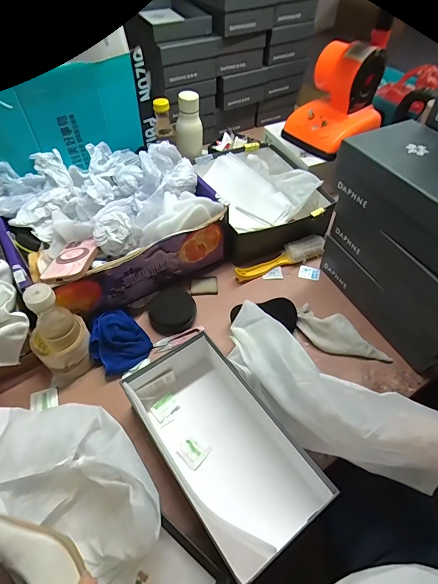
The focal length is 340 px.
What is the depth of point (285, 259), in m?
0.752
